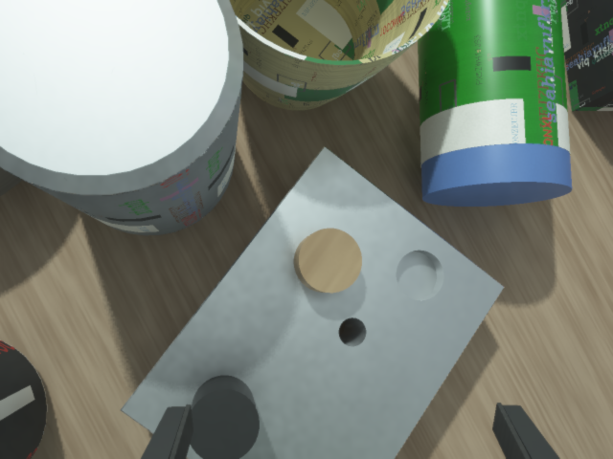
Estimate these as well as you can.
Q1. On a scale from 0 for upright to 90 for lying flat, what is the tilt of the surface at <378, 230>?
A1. roughly 90 degrees

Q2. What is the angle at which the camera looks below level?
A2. roughly 79 degrees

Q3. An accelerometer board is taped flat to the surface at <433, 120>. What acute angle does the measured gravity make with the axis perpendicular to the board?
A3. roughly 78 degrees

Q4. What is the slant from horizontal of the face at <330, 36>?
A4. roughly 0 degrees

